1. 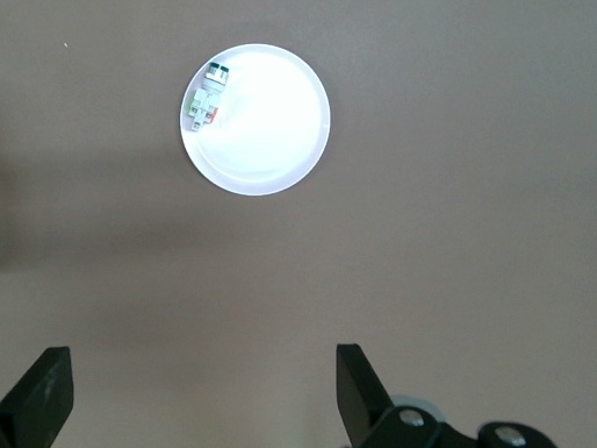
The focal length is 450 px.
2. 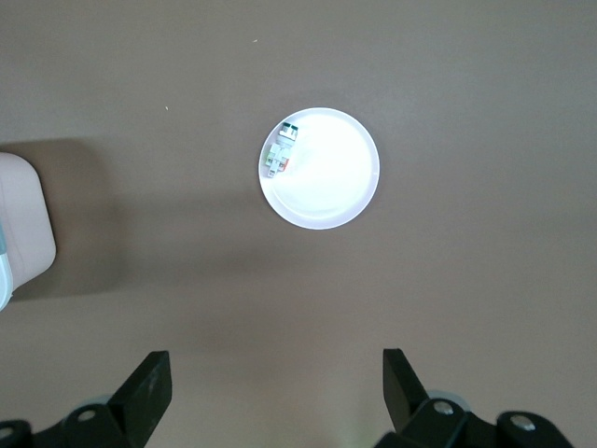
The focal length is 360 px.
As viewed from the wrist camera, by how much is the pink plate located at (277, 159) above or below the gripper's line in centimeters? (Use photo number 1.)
5.0 cm up
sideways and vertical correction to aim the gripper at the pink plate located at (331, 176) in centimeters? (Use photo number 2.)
6.3 cm to the right / 8.8 cm up
